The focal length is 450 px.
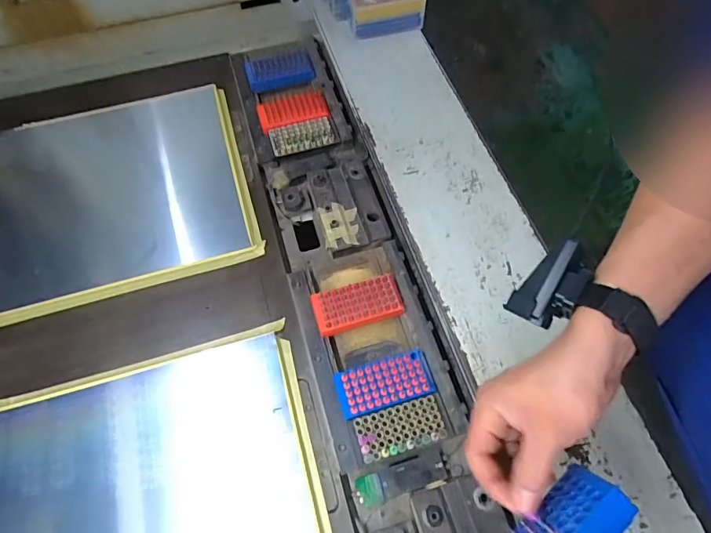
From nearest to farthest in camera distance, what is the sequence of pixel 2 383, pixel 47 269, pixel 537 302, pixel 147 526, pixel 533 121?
pixel 537 302, pixel 147 526, pixel 2 383, pixel 47 269, pixel 533 121

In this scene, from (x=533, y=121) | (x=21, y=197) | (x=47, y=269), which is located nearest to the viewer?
(x=21, y=197)

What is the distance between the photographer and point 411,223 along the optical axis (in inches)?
23.74

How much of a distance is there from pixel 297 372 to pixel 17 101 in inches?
27.58

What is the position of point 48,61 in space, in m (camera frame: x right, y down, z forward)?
(-0.571, -0.382, 0.840)

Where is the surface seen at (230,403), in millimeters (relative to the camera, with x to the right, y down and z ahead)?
(-151, 165, 545)

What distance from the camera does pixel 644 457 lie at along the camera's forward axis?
47.4 cm

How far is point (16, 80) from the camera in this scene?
850 millimetres

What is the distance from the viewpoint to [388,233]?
65.1 centimetres

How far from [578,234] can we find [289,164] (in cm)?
122.5

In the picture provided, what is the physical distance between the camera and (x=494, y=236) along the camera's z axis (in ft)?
1.96

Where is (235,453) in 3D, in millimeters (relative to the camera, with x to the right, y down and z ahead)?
(-140, 219, 528)

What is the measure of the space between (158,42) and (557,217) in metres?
1.34

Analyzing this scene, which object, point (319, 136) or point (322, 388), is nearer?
point (322, 388)

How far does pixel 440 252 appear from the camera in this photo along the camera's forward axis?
586 millimetres

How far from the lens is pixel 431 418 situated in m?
0.53

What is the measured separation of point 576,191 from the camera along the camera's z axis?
161.2 cm

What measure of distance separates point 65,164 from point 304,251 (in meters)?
0.60

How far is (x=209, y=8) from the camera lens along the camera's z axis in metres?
0.84

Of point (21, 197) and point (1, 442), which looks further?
point (21, 197)

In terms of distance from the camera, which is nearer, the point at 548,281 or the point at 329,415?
the point at 548,281

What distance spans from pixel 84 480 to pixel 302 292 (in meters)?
0.33

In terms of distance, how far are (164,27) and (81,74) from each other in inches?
7.70
